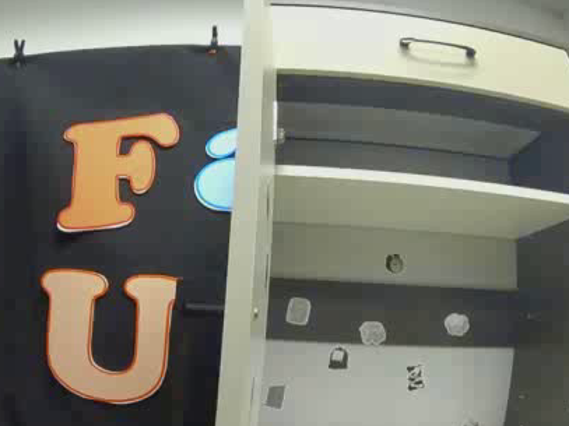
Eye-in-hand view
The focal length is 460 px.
- Measure how far pixel (x=222, y=208) and the white shoe cabinet at (x=415, y=192) are from each other. In cm, please.
= 48.3
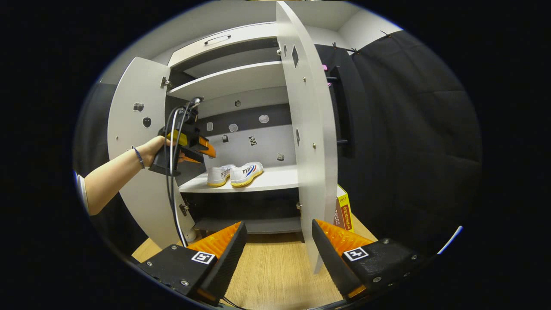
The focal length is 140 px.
- Measure how far pixel (x=196, y=205) and the shoe cabinet at (x=232, y=77) are from each other. In cm, please.
= 67.6
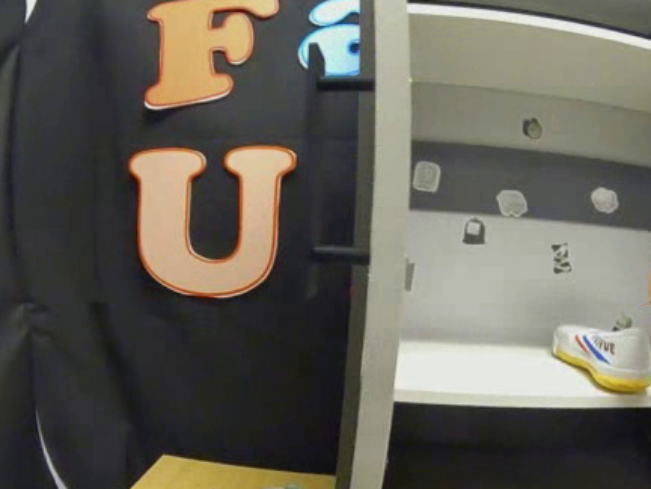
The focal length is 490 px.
- Measure how far pixel (x=140, y=381) and pixel (x=51, y=70) are from each other. In cm, please.
= 84.2
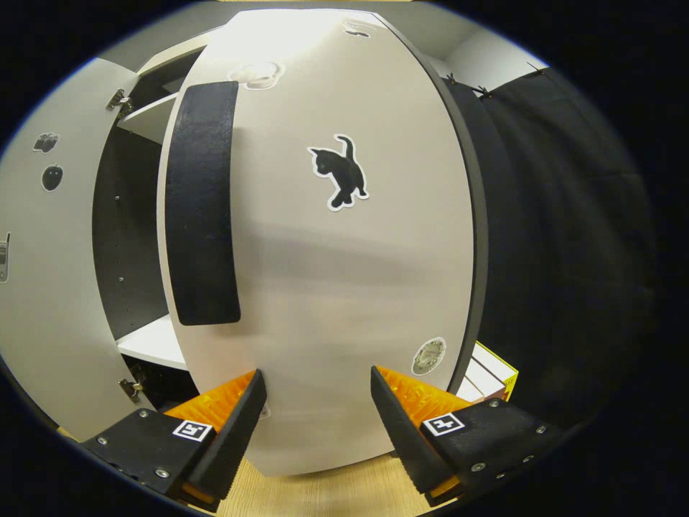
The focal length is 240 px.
- Measure how far the black cat at (x=341, y=173) and pixel (x=242, y=349) are from each other. In cm, please.
= 14.5
